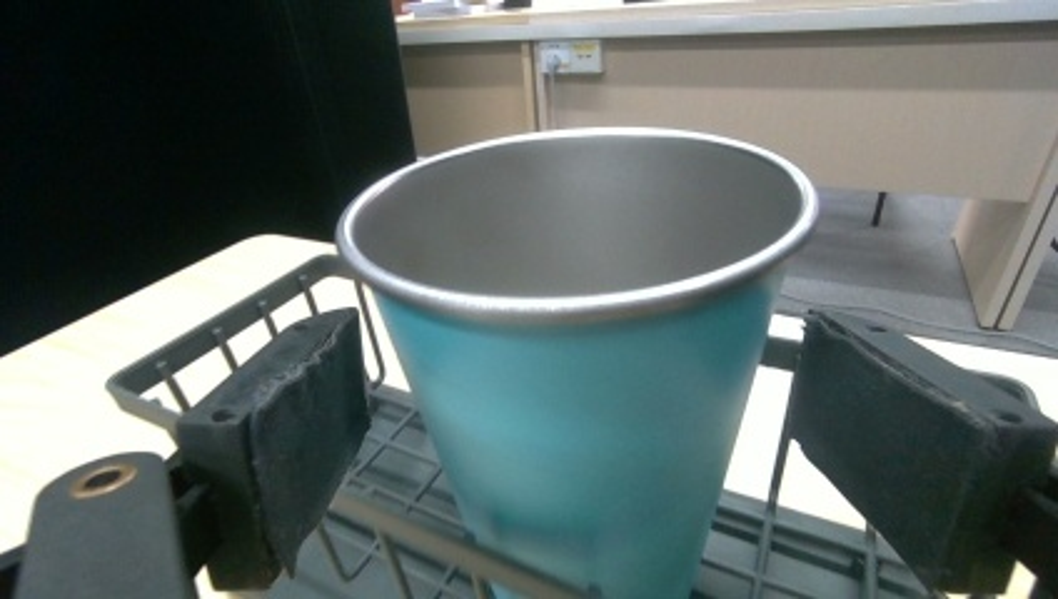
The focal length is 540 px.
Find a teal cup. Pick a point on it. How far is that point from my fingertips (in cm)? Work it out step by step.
Where the fingertips would meet: pixel (571, 331), depth ≈ 11.2 cm
Teal cup: pixel (567, 255), depth ≈ 15.6 cm
Forward = object depth - fingertip depth = 15.6 - 11.2 = 4.4 cm
Right of the fingertips ≈ 0.2 cm
Down from the fingertips ≈ -1.9 cm
Total distance = sqrt(forward^2 + right^2 + down^2) = sqrt(4.4^2 + 0.2^2 + (-1.9)^2) = 4.8 cm
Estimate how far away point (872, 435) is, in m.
0.078
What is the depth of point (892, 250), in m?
1.750
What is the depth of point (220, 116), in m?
1.098
